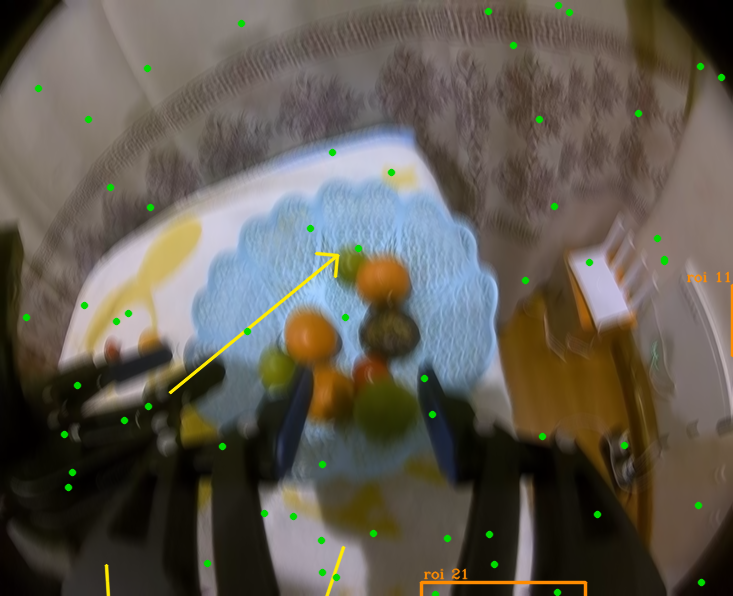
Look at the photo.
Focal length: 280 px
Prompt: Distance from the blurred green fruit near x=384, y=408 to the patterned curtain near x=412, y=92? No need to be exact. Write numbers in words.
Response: Forty-four centimetres

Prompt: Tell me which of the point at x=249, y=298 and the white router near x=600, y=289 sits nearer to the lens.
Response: The point at x=249, y=298

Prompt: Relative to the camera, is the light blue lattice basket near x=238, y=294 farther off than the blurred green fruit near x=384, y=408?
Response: Yes

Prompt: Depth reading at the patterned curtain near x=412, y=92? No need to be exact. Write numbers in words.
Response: Thirty-five centimetres

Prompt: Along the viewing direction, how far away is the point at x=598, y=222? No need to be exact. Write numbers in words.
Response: Fifty-seven centimetres

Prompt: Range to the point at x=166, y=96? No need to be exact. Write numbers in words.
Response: Twenty-seven centimetres

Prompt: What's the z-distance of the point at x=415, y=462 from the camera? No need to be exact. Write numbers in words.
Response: Sixteen centimetres

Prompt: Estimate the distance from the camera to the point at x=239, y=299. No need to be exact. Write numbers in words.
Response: Twenty-two centimetres

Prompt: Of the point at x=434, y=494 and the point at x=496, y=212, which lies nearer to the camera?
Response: The point at x=434, y=494

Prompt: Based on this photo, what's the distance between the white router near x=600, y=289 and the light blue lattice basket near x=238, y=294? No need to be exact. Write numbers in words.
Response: Eighty-four centimetres

